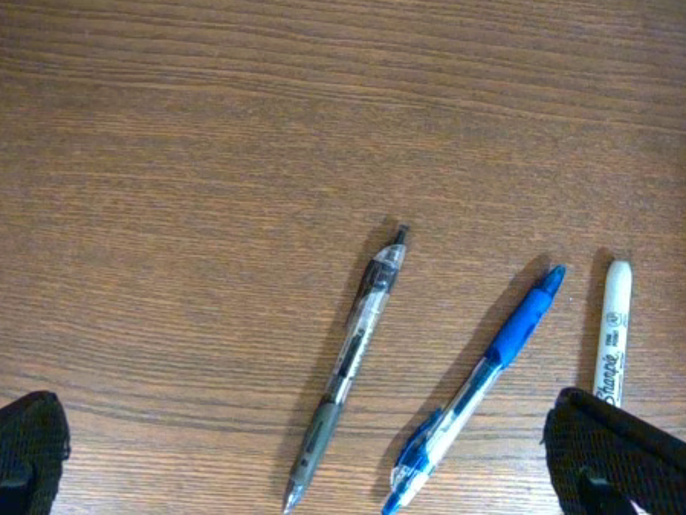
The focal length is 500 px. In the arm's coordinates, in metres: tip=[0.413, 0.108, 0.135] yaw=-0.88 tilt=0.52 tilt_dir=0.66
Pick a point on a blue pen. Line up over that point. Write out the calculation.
Blue pen: at (430, 440)
Spot straight below the gripper: (306, 329)
Gap right in the picture ≈ 0.057 m
Gap up in the picture ≈ -0.051 m
Picture right, in the arm's axes = (cos(yaw), sin(yaw)) = (cos(-0.88), sin(-0.88)) = (0.637, -0.771)
Picture up, in the arm's axes = (-sin(yaw), cos(yaw)) = (0.771, 0.637)
Move = gap right * picture right + gap up * picture up = 0.057 * (0.637, -0.771) + (-0.051) * (0.771, 0.637) = (-0.003, -0.076) m
Target = tip + move = (0.413, 0.108) + (-0.003, -0.076) = (0.410, 0.032) m
Distance to move = sqrt((-0.003)^2 + (-0.076)^2) = 0.076 m
Already lined up (within 0.02 m)? 0.076 >= 0.02, so no
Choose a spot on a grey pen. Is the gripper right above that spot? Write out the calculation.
Grey pen: at (382, 269)
Spot straight below the gripper: (306, 329)
Gap right in the picture ≈ 0.035 m
Gap up in the picture ≈ 0.028 m
Picture right, in the arm's axes = (cos(yaw), sin(yaw)) = (cos(-0.88), sin(-0.88)) = (0.637, -0.771)
Picture up, in the arm's axes = (-sin(yaw), cos(yaw)) = (0.771, 0.637)
Move = gap right * picture right + gap up * picture up = 0.035 * (0.637, -0.771) + 0.028 * (0.771, 0.637) = (0.044, -0.009) m
Target = tip + move = (0.413, 0.108) + (0.044, -0.009) = (0.457, 0.099) m
Distance to move = sqrt(0.044^2 + (-0.009)^2) = 0.045 m
Lined up (within 0.02 m)? 0.045 >= 0.02, so no
